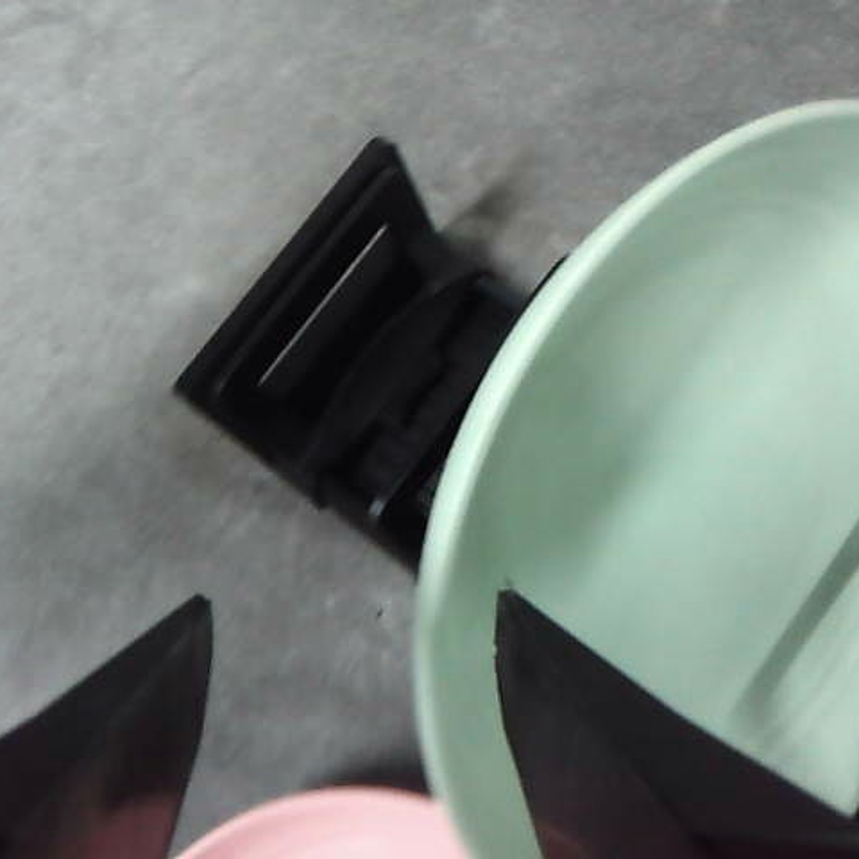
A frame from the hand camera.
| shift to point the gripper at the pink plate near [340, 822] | left by 0.3cm / down by 14.7cm |
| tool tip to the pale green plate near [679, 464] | 10.6cm |
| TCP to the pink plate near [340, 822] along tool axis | 9.9cm |
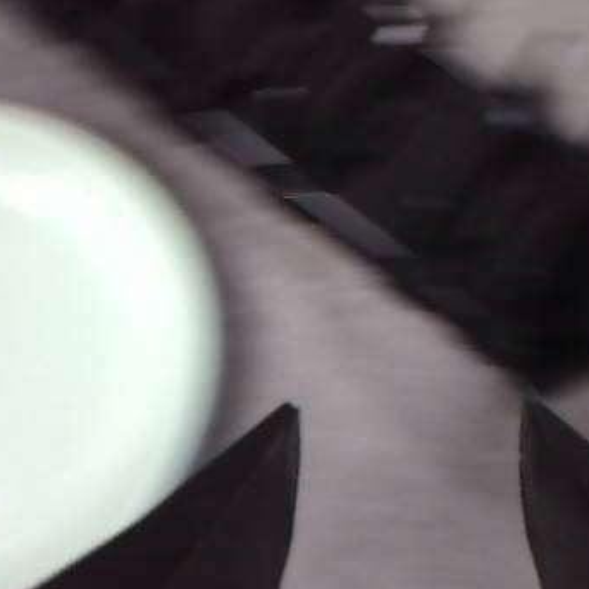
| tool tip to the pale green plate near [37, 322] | 24.2cm |
